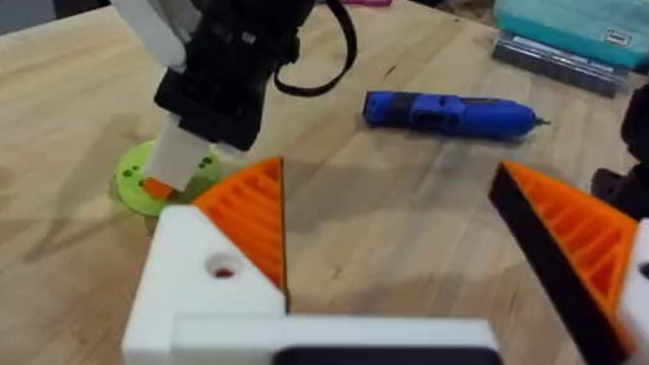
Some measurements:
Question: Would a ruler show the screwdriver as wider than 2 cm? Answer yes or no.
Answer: yes

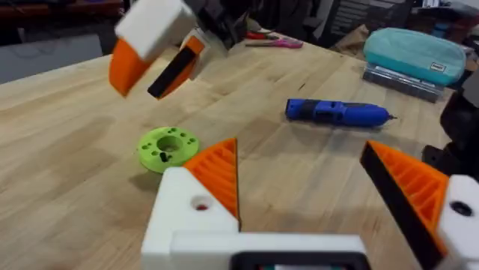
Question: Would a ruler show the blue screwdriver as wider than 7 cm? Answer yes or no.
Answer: no

